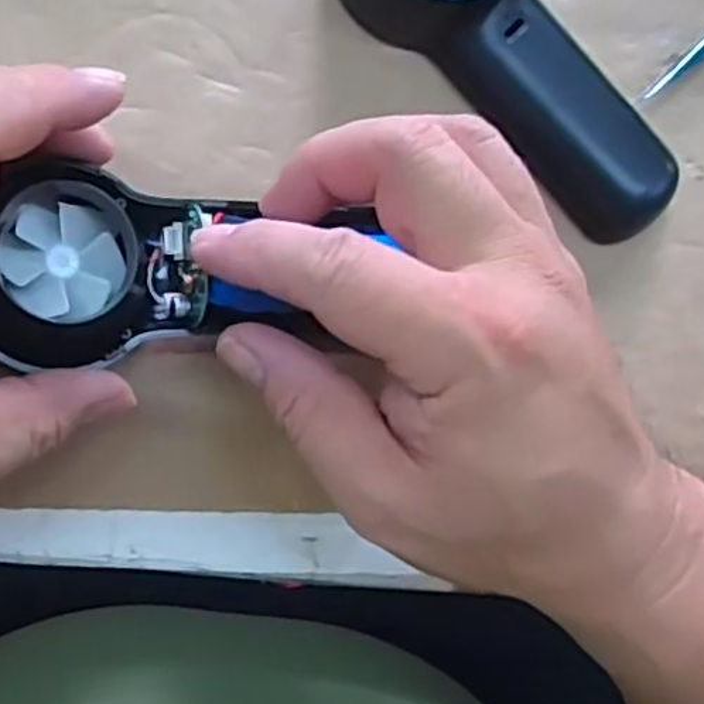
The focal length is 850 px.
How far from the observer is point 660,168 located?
1.028ft

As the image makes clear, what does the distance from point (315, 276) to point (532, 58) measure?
5.41 inches

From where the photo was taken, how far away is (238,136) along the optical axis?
0.285 metres

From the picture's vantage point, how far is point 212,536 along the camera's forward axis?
28.2 cm

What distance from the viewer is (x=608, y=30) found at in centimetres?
32.4

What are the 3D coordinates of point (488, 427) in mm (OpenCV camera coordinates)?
(31, 18, 203)

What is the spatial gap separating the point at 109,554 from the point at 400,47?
198mm

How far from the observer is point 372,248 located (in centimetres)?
21.1

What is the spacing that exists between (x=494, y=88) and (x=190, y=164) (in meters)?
0.106

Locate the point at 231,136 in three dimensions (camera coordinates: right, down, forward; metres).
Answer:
(-0.041, -0.072, 0.285)

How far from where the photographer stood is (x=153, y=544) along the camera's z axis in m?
0.275

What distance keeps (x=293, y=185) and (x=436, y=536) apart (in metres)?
0.102

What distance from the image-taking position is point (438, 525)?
0.717 ft

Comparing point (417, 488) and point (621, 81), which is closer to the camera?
point (417, 488)

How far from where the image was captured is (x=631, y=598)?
23.4cm

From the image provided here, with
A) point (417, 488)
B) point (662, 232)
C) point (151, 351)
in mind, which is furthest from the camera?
point (662, 232)

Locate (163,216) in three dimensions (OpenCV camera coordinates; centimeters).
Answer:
(-5.8, -4.1, 25.7)

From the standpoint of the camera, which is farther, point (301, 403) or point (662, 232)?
point (662, 232)

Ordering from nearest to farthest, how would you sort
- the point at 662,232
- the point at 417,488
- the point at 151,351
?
the point at 417,488, the point at 151,351, the point at 662,232

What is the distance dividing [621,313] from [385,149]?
13.9 cm

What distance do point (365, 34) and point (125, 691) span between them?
0.787 ft

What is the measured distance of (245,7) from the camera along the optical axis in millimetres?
288

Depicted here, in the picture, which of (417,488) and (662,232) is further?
(662,232)
